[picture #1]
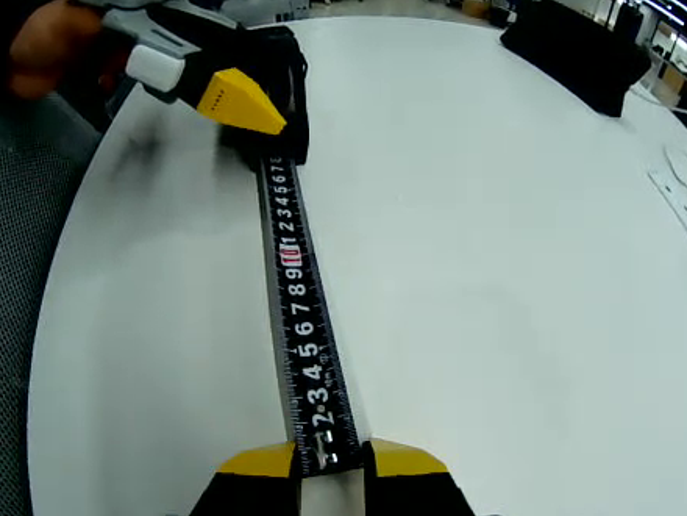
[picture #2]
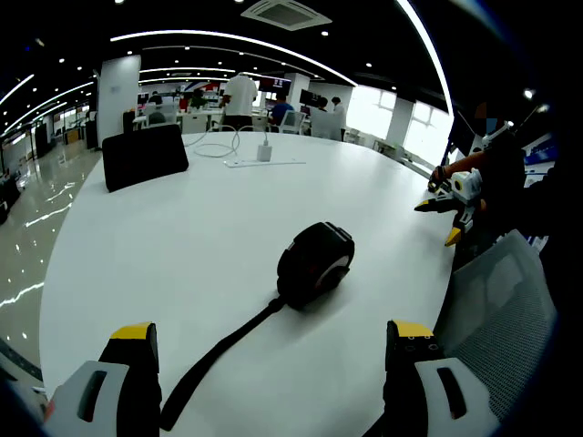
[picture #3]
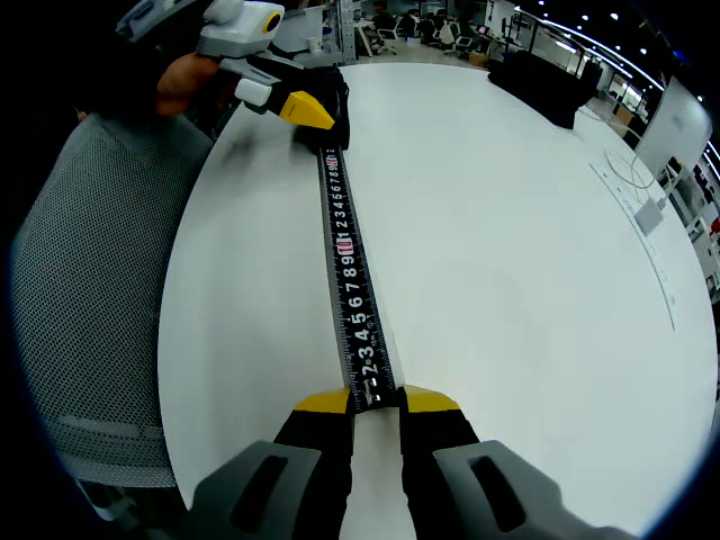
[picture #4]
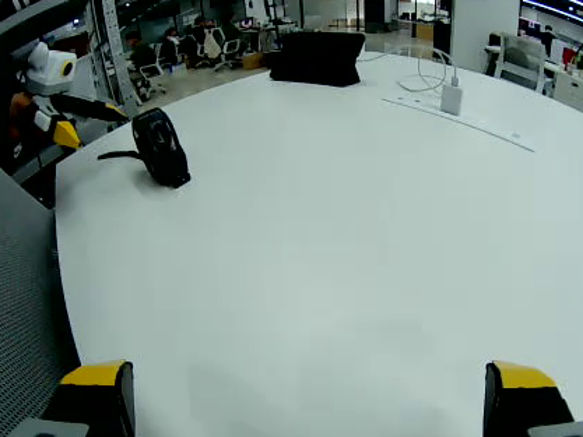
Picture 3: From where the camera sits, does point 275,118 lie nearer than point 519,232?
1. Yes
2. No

2. No

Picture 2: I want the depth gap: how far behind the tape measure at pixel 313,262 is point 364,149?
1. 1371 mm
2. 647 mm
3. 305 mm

1. 1371 mm

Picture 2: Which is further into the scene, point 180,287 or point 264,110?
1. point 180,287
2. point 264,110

2. point 264,110

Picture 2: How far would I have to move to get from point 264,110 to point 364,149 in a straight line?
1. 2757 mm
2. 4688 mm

1. 2757 mm

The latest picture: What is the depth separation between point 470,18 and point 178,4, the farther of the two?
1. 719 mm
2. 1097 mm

2. 1097 mm

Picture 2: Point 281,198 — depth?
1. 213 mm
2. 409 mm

2. 409 mm

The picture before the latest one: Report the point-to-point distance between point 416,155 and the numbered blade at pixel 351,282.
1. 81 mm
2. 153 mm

2. 153 mm

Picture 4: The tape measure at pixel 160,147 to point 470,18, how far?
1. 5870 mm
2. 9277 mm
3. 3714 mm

1. 5870 mm

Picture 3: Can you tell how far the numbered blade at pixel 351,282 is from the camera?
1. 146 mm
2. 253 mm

1. 146 mm

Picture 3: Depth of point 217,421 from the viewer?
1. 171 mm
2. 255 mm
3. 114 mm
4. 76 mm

3. 114 mm

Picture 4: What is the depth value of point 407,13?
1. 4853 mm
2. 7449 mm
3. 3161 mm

1. 4853 mm

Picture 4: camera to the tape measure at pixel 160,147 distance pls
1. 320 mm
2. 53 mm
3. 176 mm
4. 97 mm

1. 320 mm

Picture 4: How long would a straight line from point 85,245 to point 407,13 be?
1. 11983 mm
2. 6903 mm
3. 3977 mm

2. 6903 mm

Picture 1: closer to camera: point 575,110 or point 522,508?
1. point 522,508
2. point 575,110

1. point 522,508

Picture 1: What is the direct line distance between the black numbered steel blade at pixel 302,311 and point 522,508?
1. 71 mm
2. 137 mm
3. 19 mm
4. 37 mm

2. 137 mm

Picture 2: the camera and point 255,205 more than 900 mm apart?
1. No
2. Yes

1. No

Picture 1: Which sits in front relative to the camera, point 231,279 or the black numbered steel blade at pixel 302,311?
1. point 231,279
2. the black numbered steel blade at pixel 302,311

2. the black numbered steel blade at pixel 302,311

